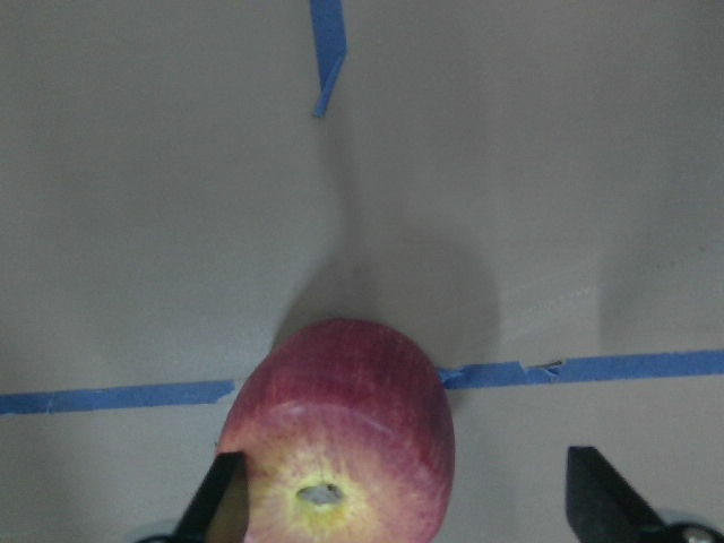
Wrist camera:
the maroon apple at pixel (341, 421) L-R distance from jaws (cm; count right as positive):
-1.8
